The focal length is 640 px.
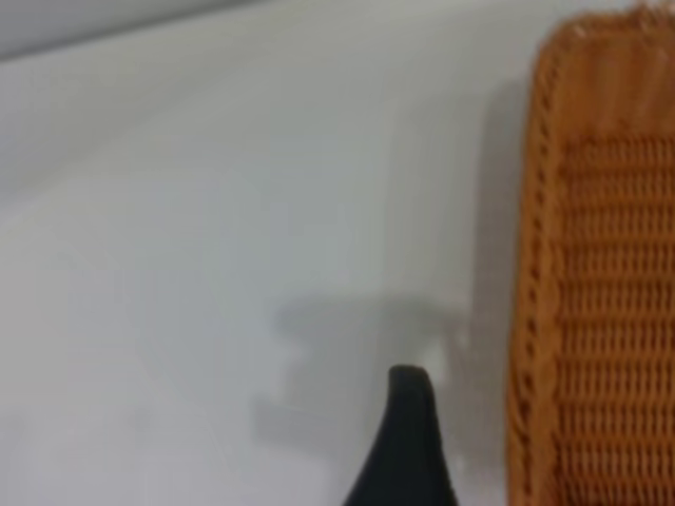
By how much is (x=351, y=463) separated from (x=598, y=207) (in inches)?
8.43

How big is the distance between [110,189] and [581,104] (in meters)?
0.313

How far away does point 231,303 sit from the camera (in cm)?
43.6

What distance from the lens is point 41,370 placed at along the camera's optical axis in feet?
1.439

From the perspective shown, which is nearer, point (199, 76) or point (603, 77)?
point (603, 77)

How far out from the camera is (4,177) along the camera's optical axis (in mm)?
464

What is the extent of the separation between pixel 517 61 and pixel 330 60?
0.130 meters

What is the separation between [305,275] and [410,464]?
13.72 inches

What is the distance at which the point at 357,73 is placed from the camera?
46.0cm

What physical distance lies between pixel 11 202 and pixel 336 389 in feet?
0.869

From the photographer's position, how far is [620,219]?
362 mm

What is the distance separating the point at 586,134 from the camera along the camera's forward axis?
37.8 centimetres

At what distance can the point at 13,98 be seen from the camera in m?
0.474

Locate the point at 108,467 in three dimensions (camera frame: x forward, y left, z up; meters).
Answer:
(0.422, 0.153, -0.134)

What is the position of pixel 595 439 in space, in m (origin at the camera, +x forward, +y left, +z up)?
(0.333, -0.128, -0.091)

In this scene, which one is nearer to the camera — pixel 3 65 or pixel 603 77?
pixel 603 77

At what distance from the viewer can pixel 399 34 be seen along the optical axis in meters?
0.464

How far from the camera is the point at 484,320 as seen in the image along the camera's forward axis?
1.370 feet

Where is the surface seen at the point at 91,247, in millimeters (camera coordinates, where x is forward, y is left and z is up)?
(451, 176, 9)

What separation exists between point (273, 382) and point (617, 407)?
0.677 feet
